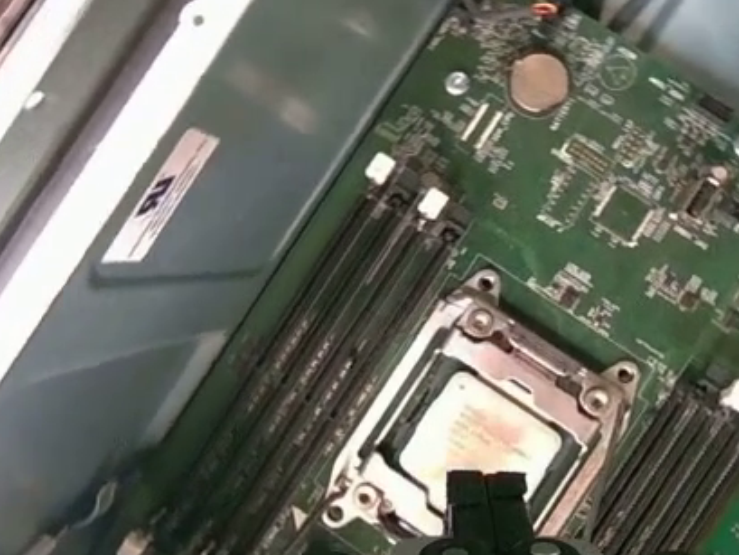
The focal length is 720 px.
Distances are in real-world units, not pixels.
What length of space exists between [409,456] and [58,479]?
103mm

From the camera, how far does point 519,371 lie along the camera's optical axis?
0.771 ft

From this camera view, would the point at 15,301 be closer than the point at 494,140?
Yes

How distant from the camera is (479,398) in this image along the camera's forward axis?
0.775 feet

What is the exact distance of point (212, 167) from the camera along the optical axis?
0.509 feet

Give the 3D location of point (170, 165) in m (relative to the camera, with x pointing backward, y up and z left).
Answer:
(-0.137, 0.021, 0.037)

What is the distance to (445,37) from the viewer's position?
0.242m

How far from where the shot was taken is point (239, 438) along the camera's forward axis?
25.5 cm

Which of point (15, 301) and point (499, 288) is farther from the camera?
point (499, 288)

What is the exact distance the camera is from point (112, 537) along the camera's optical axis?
0.862 ft

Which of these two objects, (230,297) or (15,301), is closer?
(15,301)

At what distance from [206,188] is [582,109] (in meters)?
0.137

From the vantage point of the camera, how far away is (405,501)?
0.241 m

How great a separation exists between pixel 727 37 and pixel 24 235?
0.238 m

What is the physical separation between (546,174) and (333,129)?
75 millimetres

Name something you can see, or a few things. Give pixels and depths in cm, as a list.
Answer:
- cpu [474,434]: 23.7 cm

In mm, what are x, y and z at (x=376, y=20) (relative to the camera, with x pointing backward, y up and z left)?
(-192, 70, -2)

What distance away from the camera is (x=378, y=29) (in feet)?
0.648
